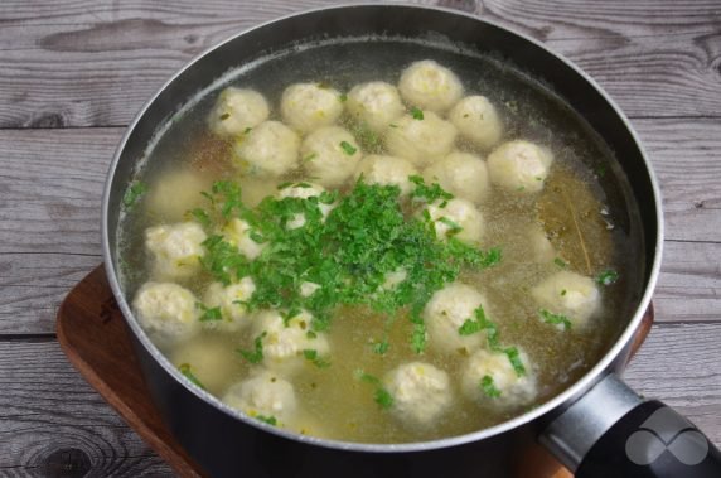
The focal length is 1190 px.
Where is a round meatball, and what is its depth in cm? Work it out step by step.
Pixel: (288, 341)
Opposite edges: (253, 324), (323, 356)
Size in the image = sqrt((323 - 253)**2 + (356 - 324)**2) = 77 px
Physical size ~ 2.8 cm
Distance from the camera = focal length * physical size / size in the image = 1190 * 2.8 / 77 = 43.3 cm
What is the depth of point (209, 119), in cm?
49.9
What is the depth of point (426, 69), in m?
0.505
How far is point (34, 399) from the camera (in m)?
0.536
